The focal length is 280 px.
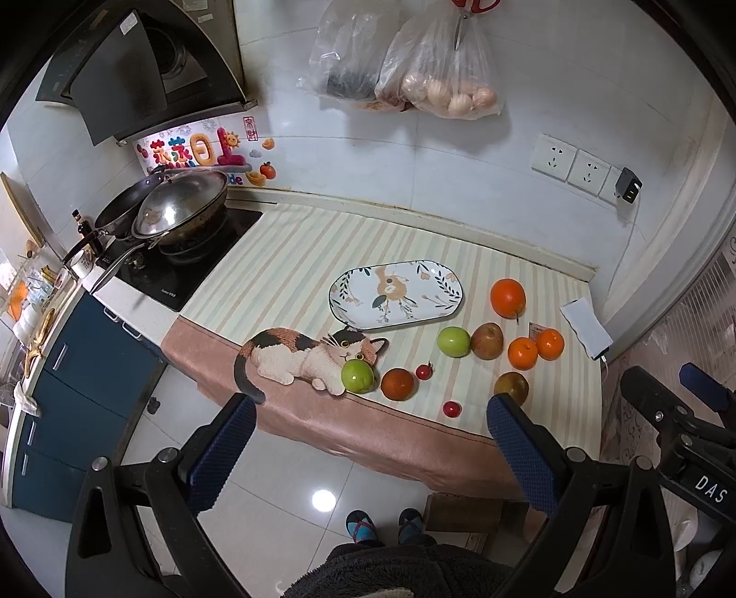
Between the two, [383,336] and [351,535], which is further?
[351,535]

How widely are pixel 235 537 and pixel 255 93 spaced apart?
64.19 inches

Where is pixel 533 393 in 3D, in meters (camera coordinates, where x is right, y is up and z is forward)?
(0.313, -0.155, 0.459)

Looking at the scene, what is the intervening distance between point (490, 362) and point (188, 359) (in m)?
0.62

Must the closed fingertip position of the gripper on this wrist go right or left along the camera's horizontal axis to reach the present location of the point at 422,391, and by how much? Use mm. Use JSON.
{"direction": "right", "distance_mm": 92}

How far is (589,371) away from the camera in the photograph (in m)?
0.47

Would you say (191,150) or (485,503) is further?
(485,503)

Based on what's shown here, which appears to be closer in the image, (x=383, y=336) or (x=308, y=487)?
(x=383, y=336)

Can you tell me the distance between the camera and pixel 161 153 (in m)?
0.77

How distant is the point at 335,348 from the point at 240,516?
3.452ft

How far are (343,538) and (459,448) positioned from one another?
88.9cm

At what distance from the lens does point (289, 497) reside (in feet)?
3.22

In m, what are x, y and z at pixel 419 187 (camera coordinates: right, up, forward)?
(0.121, 0.308, 0.642)

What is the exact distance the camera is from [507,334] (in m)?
0.54

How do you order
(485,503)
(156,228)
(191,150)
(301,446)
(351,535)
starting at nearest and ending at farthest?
(156,228)
(191,150)
(485,503)
(351,535)
(301,446)

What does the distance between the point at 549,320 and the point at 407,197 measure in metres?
0.46

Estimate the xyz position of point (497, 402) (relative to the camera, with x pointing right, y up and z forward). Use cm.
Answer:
(5.3, -3.8, 10.5)

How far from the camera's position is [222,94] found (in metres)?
0.46

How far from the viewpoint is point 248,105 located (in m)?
0.49

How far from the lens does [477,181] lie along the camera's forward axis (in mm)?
568

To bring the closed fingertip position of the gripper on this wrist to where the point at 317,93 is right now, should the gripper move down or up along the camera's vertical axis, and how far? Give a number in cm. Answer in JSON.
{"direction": "up", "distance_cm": 43.9}

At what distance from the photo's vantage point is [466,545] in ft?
2.72

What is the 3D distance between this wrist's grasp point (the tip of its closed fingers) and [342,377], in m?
0.34

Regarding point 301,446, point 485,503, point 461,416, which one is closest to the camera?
point 461,416

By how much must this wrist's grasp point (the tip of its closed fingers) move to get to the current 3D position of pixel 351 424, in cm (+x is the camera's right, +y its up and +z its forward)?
(-3.1, -15.2, 31.1)

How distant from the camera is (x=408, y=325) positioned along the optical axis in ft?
1.81

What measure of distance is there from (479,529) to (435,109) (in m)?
1.23
